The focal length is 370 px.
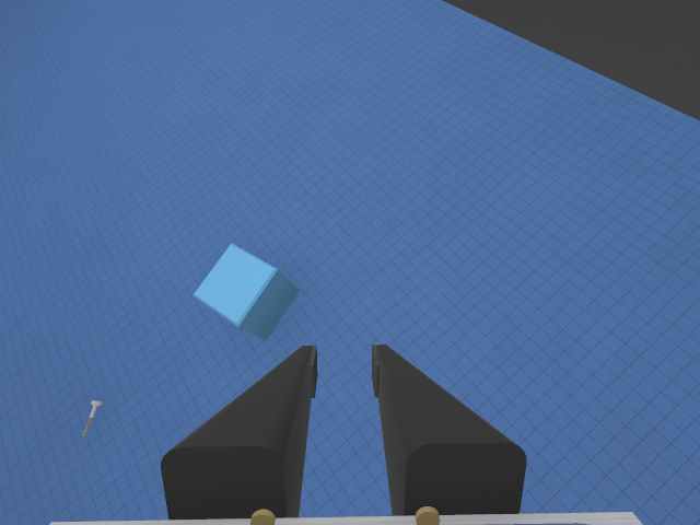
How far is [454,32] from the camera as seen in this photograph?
1.131 feet

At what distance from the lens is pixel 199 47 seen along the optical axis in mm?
433

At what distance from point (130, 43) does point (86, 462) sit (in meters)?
0.482

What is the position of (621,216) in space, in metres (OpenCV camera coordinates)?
(0.178, -0.030, 0.242)

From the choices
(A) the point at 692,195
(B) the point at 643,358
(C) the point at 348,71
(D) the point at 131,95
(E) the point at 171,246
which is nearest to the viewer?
(B) the point at 643,358

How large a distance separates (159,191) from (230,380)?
0.201 m

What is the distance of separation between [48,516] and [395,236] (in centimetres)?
30.7

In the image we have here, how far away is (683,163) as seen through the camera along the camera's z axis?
0.807ft

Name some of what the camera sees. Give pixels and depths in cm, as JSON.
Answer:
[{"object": "block", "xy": [247, 292], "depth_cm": 23.5}, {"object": "bolt", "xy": [92, 415], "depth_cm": 26.9}]

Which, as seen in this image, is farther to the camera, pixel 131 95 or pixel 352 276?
pixel 131 95

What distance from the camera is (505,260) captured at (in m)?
0.248

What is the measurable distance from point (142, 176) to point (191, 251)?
4.57 inches

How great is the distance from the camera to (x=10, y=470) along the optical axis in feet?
0.892

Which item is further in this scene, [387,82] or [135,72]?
[135,72]

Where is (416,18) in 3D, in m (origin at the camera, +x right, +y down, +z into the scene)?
(0.065, -0.242, 0.365)

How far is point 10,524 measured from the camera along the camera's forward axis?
256 mm

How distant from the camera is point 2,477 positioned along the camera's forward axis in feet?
0.890

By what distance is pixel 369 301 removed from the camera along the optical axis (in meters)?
0.259
